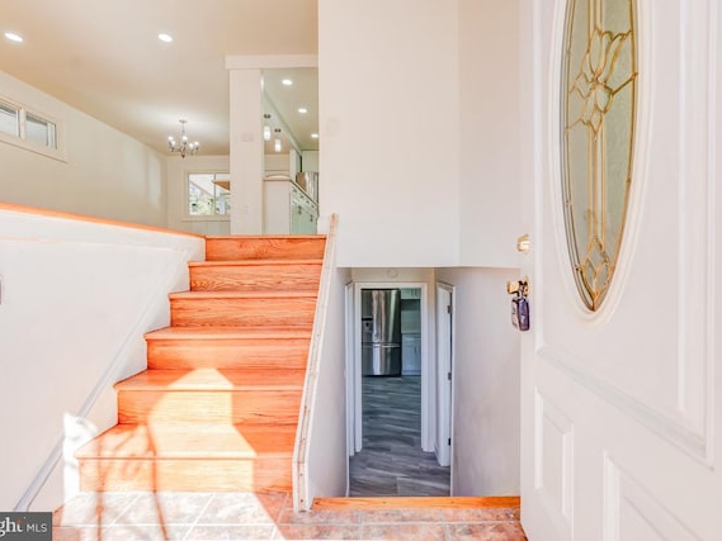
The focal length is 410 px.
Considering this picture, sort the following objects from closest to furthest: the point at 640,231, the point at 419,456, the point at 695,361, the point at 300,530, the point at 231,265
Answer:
the point at 695,361 < the point at 640,231 < the point at 300,530 < the point at 231,265 < the point at 419,456

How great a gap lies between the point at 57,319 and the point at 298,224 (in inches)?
185

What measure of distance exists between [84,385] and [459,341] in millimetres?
2672

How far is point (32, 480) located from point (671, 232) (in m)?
1.99

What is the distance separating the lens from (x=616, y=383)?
75cm

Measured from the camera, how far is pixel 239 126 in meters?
4.97

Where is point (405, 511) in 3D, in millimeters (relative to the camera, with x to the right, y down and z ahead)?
(158, 856, 1456)

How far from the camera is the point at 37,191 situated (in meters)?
5.13

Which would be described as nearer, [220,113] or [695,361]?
[695,361]

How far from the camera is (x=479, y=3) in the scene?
8.26 feet

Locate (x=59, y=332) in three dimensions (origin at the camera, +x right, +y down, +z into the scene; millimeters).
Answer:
(-1161, 239, 1608)

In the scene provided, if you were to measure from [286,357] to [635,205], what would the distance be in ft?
5.87

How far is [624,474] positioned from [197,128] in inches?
299

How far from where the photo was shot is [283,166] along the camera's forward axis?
8.35 meters

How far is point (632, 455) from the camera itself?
71 cm

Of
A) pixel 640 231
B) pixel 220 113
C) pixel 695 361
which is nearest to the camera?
pixel 695 361

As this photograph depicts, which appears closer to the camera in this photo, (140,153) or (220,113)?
(220,113)

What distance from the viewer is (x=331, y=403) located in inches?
99.9

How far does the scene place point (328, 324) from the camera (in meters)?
2.28

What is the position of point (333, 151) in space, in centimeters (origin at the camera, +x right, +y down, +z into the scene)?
(-22, -93, 321)

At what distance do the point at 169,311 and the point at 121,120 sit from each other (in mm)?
5437

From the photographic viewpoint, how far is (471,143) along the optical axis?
2729mm

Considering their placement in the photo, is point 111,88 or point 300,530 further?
point 111,88
